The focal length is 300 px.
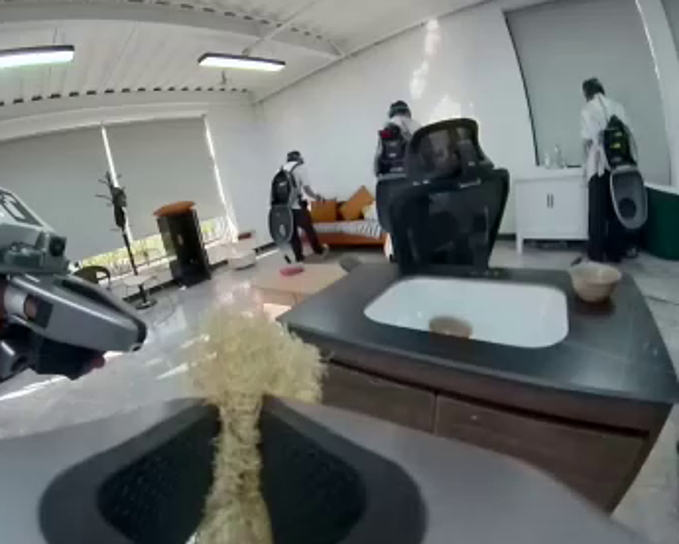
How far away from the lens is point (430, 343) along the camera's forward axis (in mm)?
598

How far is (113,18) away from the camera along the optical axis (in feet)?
4.40

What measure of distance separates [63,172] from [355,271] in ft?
12.54

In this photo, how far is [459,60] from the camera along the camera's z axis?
123.69 inches

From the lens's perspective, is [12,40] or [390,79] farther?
[390,79]

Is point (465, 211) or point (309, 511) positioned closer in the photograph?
point (309, 511)

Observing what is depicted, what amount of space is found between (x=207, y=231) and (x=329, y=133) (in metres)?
2.44

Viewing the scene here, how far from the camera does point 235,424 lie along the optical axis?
0.320 ft

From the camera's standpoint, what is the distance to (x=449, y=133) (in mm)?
949

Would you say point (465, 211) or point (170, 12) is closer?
point (465, 211)

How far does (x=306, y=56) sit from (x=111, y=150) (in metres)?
3.01

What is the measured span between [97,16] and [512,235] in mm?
4596

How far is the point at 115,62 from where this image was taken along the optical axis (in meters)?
2.11

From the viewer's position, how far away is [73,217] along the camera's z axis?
2632mm

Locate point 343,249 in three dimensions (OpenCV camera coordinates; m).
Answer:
(0.060, -0.311, 4.194)

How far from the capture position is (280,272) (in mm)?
2243

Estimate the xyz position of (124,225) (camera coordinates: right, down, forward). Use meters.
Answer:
(-2.493, -0.537, 2.842)

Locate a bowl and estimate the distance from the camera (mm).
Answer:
(451, 326), 800 mm
